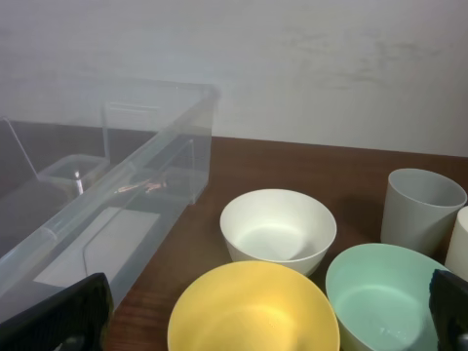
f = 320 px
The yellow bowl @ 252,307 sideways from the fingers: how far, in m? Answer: 0.011 m to the left
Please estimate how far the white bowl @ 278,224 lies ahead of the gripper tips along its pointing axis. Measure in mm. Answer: 249 mm
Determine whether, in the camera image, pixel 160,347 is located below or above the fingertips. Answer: below
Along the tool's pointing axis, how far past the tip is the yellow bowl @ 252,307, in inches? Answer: 5.2 in
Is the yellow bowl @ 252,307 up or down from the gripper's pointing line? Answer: down
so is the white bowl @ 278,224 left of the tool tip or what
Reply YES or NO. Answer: NO
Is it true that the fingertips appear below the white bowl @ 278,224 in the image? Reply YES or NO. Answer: YES
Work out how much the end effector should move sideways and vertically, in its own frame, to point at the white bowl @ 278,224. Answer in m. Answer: 0.016 m to the right; 0.142 m down
